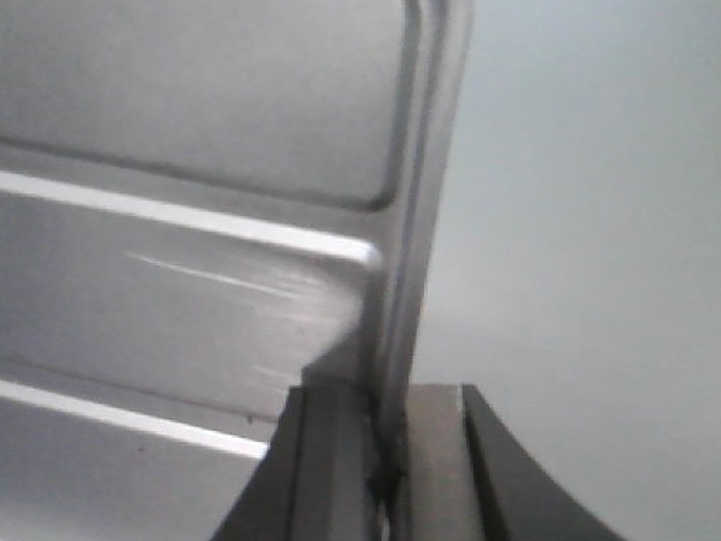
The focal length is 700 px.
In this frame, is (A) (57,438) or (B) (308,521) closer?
(B) (308,521)

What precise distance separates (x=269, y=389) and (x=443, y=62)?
0.06 metres

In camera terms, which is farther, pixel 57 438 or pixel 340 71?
pixel 57 438

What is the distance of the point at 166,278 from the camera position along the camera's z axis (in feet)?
0.39

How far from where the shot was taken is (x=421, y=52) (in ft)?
0.33

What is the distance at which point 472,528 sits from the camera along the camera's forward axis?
8.3 cm

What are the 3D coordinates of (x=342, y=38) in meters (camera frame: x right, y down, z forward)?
(-0.003, -0.034, 0.101)

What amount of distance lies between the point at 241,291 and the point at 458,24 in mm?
54

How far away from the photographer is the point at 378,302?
0.11 m

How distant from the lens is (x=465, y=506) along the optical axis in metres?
0.09

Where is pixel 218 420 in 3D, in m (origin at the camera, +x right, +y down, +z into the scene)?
(-0.026, 0.028, 0.133)

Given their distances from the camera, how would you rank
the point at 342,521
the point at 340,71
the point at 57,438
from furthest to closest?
the point at 57,438 → the point at 340,71 → the point at 342,521

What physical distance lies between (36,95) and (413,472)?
8.2 cm

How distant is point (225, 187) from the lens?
0.11 meters

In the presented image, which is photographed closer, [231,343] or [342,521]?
[342,521]

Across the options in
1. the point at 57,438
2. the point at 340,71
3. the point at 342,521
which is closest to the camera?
the point at 342,521

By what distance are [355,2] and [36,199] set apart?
6.4 centimetres

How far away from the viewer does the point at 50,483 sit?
0.15 meters

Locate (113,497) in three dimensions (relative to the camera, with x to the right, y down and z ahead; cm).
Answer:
(-4.9, 4.5, 14.4)

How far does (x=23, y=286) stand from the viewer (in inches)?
5.08

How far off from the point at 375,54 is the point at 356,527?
64mm

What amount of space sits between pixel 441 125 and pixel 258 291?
41mm

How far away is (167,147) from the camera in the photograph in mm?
111
